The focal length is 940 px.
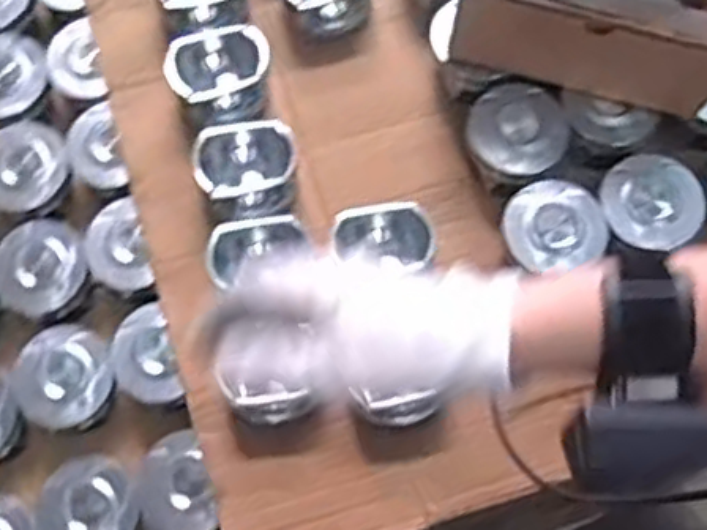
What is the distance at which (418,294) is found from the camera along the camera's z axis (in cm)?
41.7

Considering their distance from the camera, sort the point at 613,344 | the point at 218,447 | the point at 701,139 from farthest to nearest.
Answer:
the point at 701,139
the point at 218,447
the point at 613,344

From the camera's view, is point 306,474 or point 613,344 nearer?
point 613,344

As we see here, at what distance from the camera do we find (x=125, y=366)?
2.287 feet

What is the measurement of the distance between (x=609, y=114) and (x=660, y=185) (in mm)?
71

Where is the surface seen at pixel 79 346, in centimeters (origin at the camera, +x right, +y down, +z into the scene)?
(-20.7, 6.2, 71.0)

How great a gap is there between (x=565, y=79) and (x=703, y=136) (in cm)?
11.8

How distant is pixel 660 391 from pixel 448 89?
42.2cm

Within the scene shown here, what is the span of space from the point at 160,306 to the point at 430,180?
23.2 centimetres

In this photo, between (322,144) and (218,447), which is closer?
(218,447)

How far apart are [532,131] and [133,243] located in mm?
317

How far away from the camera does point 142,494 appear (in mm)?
681

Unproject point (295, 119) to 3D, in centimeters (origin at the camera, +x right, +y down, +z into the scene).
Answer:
(-4.6, -11.7, 75.6)

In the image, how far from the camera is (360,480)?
0.68 meters

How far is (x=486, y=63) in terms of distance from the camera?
73.9 cm

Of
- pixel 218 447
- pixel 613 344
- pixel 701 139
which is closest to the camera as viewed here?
pixel 613 344

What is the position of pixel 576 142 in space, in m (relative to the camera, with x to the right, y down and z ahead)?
(0.172, -0.094, 0.730)

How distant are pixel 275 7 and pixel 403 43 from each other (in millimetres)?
110

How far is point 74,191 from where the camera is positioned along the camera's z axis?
2.611 feet

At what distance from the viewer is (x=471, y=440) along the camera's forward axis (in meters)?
0.67

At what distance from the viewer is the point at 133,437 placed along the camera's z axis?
74.2cm

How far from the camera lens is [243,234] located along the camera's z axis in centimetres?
69.5

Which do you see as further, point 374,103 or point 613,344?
point 374,103
